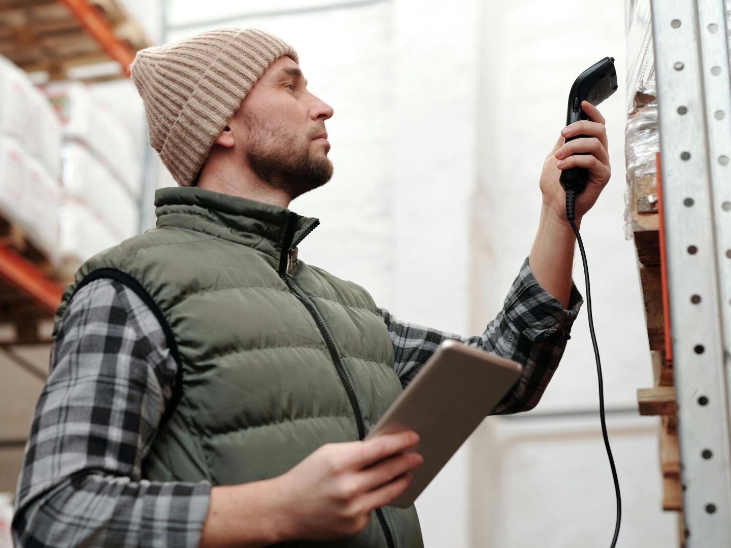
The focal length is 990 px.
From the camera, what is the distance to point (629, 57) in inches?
89.7

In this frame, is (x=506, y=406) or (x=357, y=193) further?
(x=357, y=193)

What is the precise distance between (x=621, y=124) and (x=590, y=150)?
4.33 meters

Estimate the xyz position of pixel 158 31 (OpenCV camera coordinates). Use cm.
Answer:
(-154, -181, 738)

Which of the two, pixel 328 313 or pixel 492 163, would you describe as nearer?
pixel 328 313

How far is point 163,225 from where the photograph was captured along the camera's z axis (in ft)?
6.76

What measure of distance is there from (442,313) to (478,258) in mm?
461

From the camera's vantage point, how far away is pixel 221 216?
6.66ft

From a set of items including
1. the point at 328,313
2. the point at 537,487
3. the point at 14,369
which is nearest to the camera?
the point at 328,313

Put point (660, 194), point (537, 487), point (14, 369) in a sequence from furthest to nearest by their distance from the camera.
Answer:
point (14, 369), point (537, 487), point (660, 194)

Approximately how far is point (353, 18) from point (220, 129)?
514 cm

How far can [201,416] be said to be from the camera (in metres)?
1.69

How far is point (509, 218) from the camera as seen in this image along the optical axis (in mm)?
6318

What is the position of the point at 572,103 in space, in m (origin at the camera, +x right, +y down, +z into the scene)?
(0.44, -0.36, 2.10)

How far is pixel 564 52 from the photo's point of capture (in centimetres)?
650

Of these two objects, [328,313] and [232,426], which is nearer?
[232,426]

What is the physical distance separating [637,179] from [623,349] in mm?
4148

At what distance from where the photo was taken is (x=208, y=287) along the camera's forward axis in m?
1.80

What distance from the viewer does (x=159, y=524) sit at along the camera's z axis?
4.91 ft

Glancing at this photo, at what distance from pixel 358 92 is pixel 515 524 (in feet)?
10.2

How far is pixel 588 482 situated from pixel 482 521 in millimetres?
657

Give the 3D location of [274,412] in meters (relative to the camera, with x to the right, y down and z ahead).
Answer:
(-0.16, 0.24, 1.74)

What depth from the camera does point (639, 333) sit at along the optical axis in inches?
230
